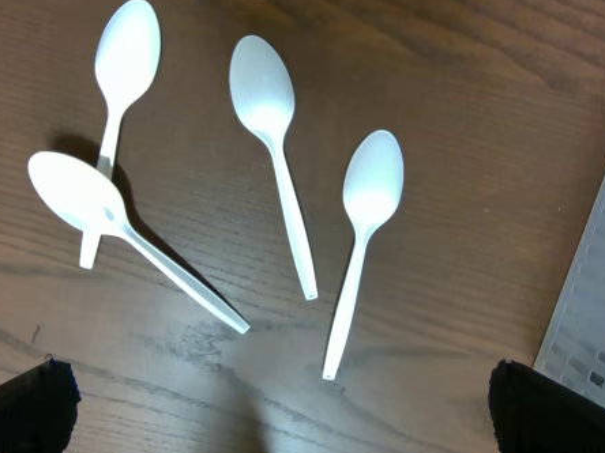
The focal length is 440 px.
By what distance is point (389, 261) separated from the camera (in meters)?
0.294

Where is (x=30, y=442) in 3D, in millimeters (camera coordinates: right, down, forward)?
(-51, 40, 79)

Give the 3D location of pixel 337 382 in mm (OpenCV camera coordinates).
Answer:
(23, 108, 306)

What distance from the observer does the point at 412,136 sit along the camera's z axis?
281 mm

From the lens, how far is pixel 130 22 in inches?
10.07

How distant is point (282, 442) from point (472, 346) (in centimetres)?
14.8

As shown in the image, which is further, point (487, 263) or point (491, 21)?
point (487, 263)

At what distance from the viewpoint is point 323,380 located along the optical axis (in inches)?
11.98

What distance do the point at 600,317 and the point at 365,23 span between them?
0.221 metres

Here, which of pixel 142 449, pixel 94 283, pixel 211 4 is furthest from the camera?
pixel 142 449

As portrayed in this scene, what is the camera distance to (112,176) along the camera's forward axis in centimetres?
26.9

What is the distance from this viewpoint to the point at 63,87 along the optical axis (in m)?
0.261

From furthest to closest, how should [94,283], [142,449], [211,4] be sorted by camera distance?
[142,449], [94,283], [211,4]

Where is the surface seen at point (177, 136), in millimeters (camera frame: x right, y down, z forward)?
(-78, -56, 271)

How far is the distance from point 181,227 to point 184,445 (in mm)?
156

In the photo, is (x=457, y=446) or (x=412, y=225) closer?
(x=412, y=225)

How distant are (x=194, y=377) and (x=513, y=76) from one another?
0.930 ft

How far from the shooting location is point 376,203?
28.2 cm

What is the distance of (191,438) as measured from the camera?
1.001 ft

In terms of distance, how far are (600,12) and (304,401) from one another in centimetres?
31.1

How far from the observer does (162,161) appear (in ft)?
0.894

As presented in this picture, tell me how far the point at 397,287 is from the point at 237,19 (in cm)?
19.6
